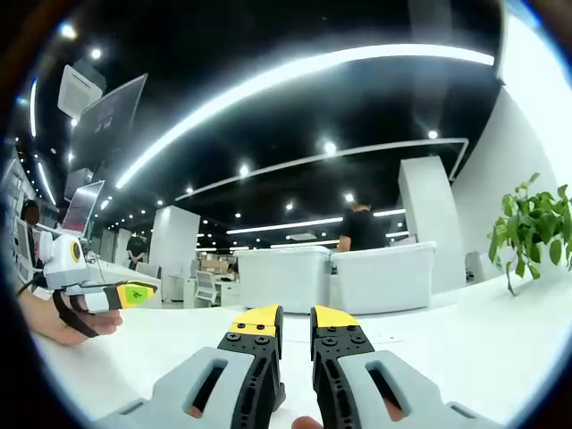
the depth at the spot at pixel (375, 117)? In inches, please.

Approximately 90.9 inches

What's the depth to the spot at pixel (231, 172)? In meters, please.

Approximately 3.551 meters

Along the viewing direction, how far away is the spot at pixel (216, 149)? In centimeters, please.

Approximately 295.7 centimeters

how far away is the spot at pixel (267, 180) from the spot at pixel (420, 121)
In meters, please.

Approximately 3.105 meters

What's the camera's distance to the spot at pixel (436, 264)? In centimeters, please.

Approximately 201.7 centimeters

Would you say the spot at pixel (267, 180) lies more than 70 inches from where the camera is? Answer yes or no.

Yes

